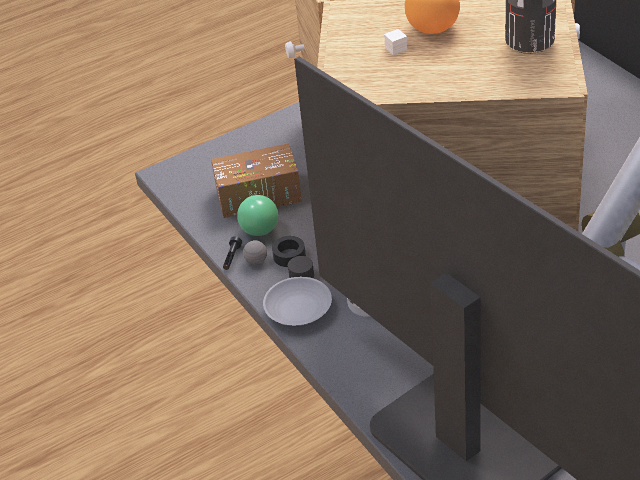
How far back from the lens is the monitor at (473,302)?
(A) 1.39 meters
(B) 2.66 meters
A
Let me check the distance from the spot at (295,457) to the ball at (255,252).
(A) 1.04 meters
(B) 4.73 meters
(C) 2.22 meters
A
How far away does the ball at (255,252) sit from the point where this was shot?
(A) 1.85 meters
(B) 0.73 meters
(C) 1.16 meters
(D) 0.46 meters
A
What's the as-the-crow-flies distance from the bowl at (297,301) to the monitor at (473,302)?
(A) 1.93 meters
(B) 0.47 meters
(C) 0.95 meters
B
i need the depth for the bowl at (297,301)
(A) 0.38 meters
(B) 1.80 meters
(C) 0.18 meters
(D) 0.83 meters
B
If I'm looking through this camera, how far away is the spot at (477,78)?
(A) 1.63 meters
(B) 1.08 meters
A
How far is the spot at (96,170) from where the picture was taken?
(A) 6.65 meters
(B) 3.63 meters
B
